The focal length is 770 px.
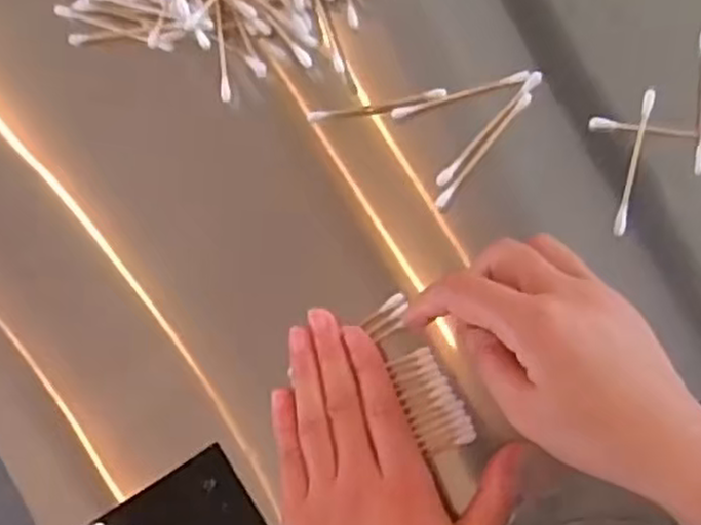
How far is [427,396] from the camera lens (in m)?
0.375

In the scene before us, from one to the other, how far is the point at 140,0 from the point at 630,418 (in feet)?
1.090

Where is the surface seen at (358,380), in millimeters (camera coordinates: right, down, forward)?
(5, 59, 372)

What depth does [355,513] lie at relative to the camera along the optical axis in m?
0.351

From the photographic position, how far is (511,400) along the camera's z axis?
31.6 centimetres

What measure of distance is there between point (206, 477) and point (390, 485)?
103mm

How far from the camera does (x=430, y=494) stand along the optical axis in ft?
1.147

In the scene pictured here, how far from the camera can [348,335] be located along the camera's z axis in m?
0.381

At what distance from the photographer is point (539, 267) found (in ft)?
1.110

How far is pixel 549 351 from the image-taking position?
30.3 centimetres

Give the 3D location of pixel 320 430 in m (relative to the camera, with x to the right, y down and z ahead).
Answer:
(-0.013, 0.083, 0.369)

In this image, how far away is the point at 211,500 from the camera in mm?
393

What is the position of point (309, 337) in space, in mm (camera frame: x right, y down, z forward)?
(-19, 39, 383)

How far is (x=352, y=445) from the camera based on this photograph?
0.362 metres
